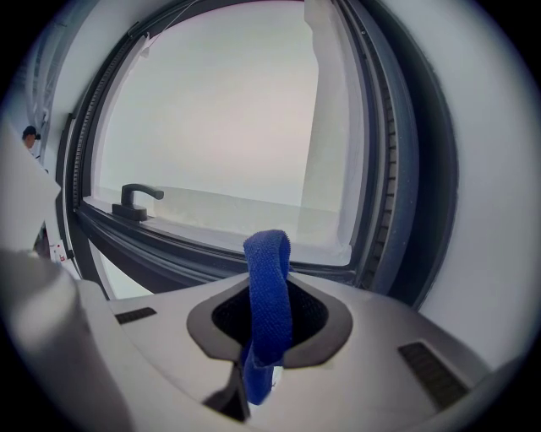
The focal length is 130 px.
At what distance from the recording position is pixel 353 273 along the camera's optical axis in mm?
116

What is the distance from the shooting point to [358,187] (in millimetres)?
126

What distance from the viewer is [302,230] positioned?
0.17 m

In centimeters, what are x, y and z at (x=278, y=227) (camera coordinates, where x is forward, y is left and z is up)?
(17.5, -0.9, -2.1)

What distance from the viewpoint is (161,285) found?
0.404 feet

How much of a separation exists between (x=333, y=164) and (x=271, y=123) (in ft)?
0.33

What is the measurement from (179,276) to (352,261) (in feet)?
0.61

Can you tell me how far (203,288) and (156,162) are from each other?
25.0 centimetres

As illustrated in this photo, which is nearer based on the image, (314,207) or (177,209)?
(314,207)

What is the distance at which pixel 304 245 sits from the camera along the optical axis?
0.548 feet

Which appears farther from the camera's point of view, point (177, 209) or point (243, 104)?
point (177, 209)

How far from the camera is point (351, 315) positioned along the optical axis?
4.2cm

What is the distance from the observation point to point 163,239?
135mm

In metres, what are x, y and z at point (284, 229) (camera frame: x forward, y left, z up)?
(0.175, -0.017, -0.025)

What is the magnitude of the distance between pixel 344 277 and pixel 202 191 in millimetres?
218

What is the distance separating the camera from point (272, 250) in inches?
3.04

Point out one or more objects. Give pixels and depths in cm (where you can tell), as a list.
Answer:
- cloth (269, 278)
- frame rail (210, 251): 13.3 cm

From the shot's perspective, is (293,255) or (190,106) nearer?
(293,255)
